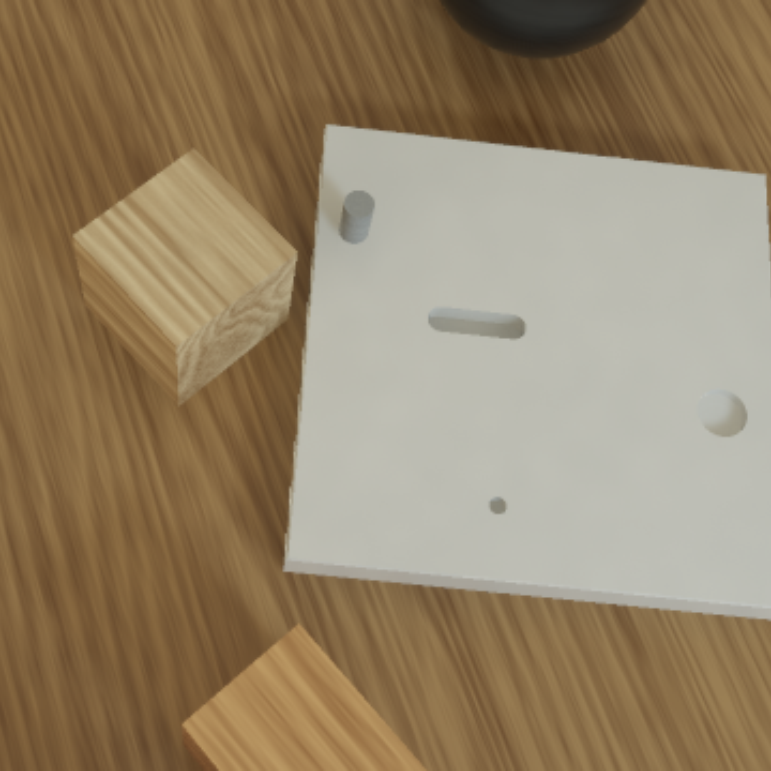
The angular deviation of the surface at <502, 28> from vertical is 7°.
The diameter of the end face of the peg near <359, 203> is 0.8 cm.
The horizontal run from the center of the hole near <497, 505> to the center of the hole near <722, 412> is 6.4 cm.
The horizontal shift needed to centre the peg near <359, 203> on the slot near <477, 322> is 4.0 cm.
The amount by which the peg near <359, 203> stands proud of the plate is 1.4 cm.
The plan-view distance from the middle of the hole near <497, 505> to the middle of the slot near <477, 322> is 4.8 cm.
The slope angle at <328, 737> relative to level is 0°.
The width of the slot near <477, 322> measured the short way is 0.7 cm.
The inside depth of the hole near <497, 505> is 0.3 cm.
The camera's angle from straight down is 24°.
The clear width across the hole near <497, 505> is 0.4 cm.
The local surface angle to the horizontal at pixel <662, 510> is 0°.
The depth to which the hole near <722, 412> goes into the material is 0.3 cm.
